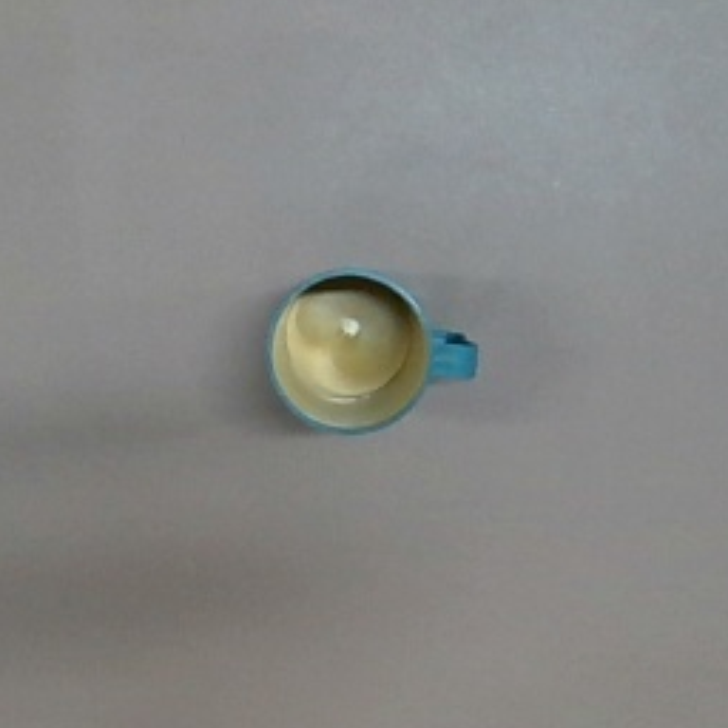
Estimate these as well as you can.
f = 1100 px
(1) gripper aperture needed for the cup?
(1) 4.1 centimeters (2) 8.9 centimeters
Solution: 2
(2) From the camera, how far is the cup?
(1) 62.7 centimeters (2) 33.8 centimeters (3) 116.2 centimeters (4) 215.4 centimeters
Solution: 1
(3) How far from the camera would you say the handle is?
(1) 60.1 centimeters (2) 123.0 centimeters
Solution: 1
